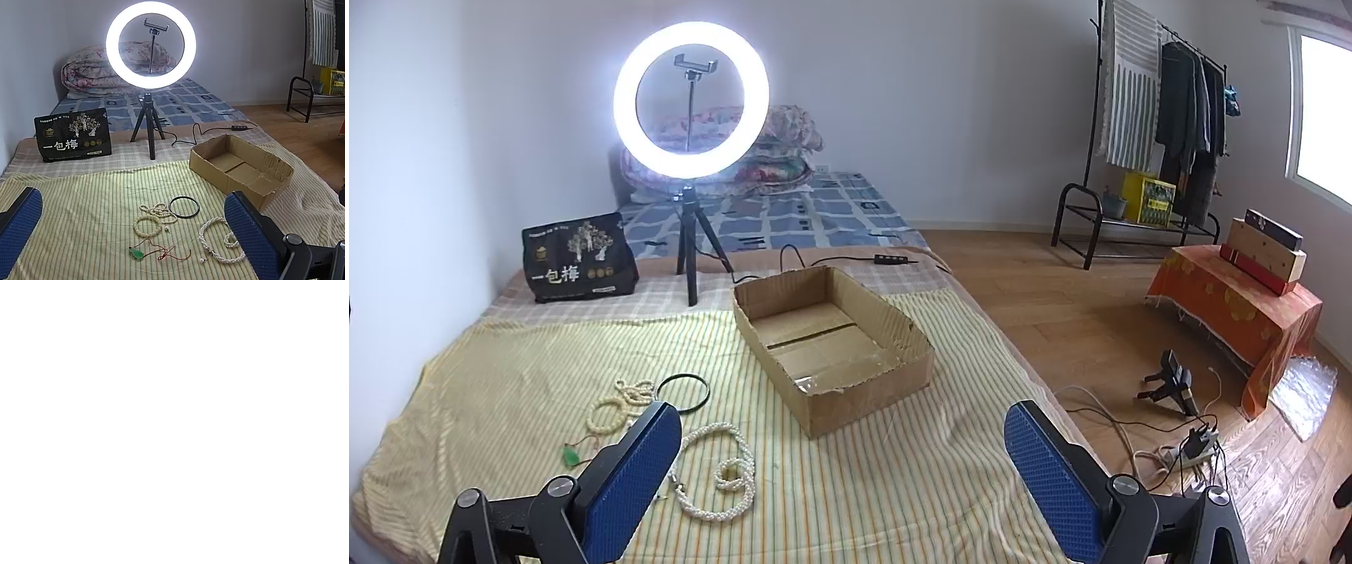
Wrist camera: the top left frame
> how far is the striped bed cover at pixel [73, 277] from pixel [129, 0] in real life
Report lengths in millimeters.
1835 mm
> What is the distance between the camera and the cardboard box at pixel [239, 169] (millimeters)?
620 mm
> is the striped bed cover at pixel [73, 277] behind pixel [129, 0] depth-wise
No
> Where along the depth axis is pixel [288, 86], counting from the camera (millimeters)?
2248 mm
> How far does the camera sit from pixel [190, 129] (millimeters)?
872 mm
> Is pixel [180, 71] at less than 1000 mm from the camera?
Yes
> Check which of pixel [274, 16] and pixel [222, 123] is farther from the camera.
Pixel [274, 16]
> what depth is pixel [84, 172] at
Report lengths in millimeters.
589 mm
